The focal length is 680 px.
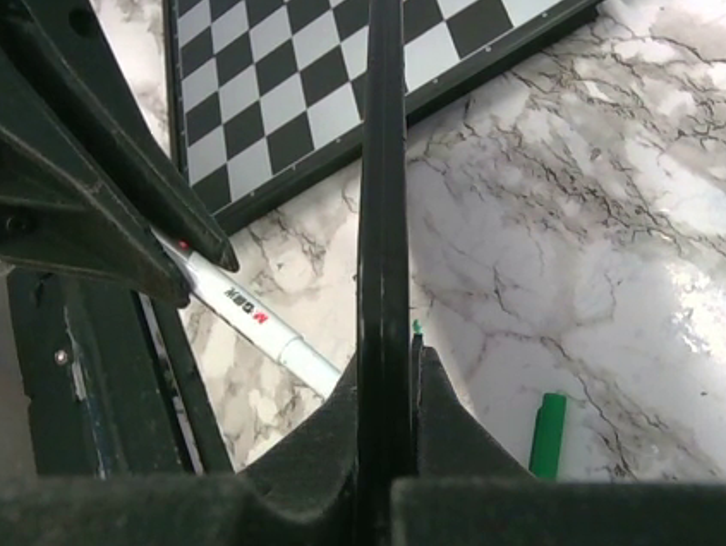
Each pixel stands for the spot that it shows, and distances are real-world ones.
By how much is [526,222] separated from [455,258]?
0.044 meters

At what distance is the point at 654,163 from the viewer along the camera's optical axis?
1.046ft

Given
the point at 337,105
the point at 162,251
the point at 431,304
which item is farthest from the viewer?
the point at 337,105

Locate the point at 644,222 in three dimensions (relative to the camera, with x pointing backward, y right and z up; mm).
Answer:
(-312, 135, 24)

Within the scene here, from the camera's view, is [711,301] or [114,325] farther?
[114,325]

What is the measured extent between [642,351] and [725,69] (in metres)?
0.146

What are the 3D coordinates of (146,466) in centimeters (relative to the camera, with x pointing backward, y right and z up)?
(-45.1, -14.0, -12.5)

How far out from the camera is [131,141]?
195 millimetres

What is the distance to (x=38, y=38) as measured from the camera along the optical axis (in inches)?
7.55

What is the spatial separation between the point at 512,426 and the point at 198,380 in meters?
0.227

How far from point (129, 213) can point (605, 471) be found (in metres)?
0.220

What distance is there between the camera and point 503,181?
0.366 meters

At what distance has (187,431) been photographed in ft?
1.476

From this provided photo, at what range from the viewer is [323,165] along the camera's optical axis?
421mm

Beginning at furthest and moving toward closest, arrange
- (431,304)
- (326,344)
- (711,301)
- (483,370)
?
1. (326,344)
2. (431,304)
3. (483,370)
4. (711,301)

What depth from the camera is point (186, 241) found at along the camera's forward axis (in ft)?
0.647

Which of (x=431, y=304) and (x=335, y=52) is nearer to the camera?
(x=431, y=304)

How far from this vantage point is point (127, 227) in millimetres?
189

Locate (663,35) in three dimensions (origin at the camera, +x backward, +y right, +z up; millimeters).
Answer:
(-339, 157, 125)

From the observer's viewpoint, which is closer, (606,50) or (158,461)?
(606,50)

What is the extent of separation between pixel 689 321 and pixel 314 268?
0.224 m

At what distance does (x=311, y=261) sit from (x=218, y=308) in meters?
0.242

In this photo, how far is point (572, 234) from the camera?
333mm
